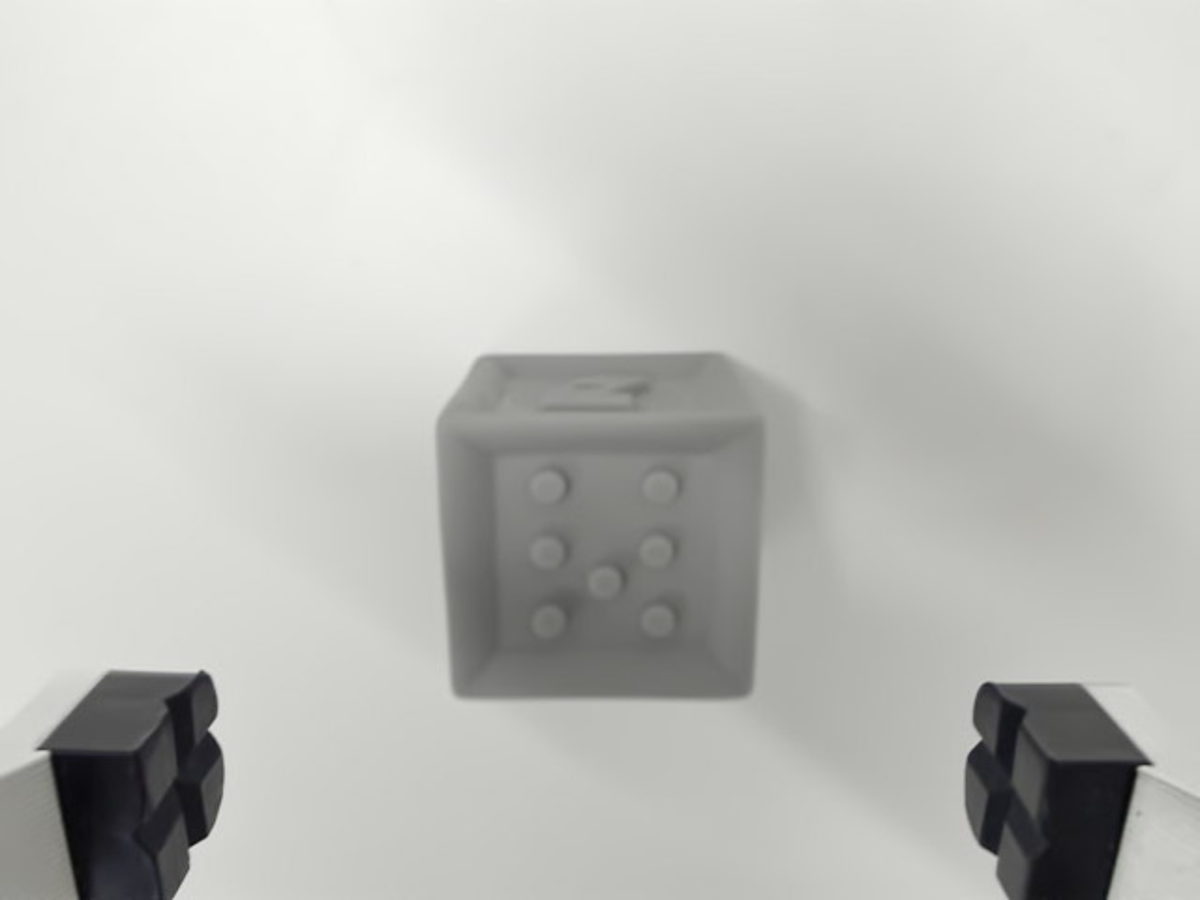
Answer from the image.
- the grey cube seen at column 602, row 479 measured width: 5.4 centimeters.
